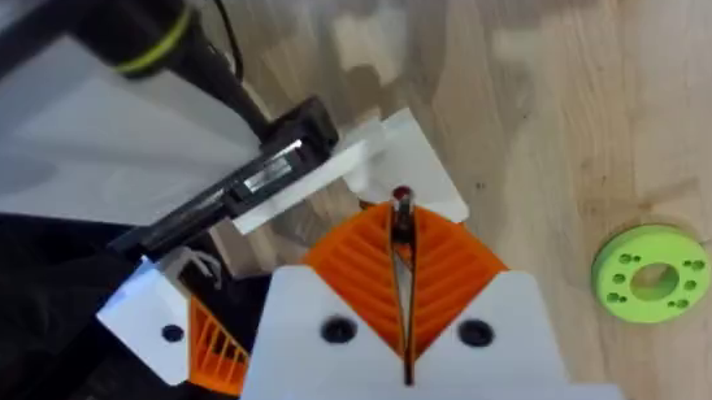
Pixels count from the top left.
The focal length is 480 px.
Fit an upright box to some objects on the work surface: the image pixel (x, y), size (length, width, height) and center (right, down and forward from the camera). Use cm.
1. green round disc: [646, 273], [9.2, 8.6, 2.1], [24.4, 5.9, 38.1] cm

